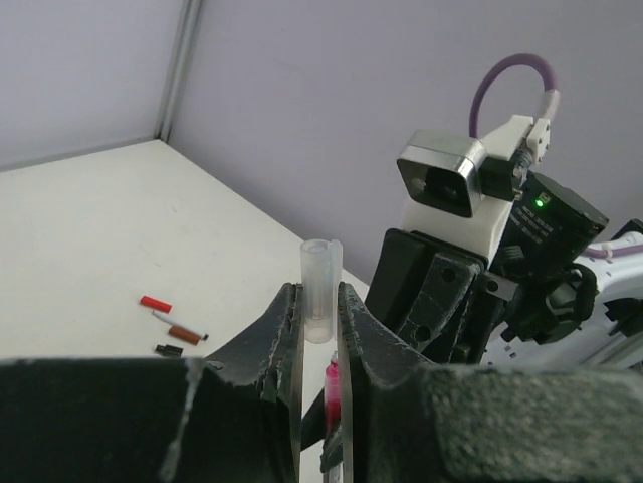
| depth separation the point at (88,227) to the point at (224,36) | 17 cm |
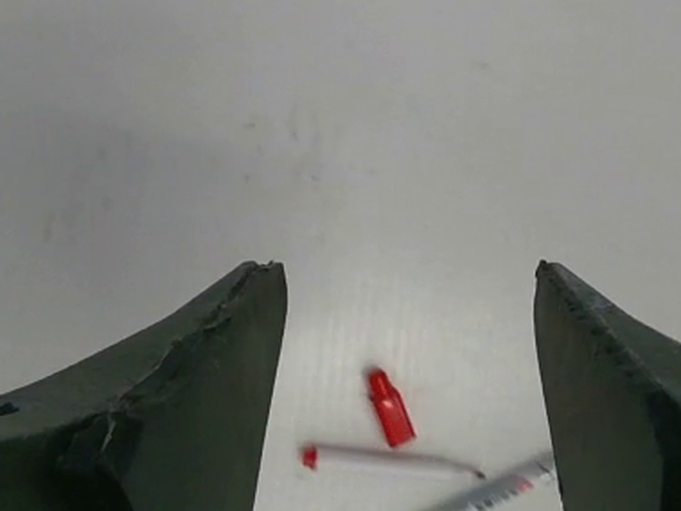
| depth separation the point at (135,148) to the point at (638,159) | 5 cm |
